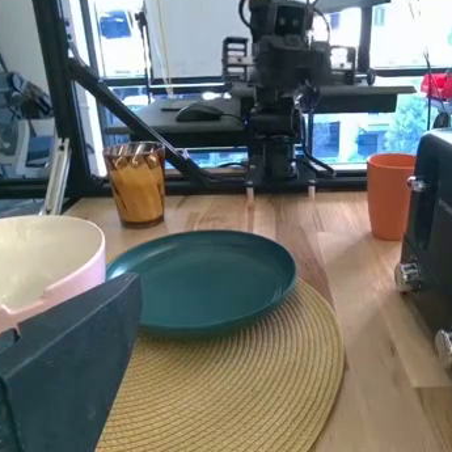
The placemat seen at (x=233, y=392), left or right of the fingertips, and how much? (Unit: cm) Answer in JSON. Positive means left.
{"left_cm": 3.2}

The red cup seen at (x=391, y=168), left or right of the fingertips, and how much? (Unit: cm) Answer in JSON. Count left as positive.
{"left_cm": -14.5}

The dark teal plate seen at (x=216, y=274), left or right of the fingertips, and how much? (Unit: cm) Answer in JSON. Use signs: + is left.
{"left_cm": 6.2}

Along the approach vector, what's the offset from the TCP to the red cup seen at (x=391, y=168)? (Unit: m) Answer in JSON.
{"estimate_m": 0.410}

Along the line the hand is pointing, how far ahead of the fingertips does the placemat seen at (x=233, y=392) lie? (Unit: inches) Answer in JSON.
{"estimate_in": 6.1}

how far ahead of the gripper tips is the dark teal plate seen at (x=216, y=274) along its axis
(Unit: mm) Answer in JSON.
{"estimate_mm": 327}

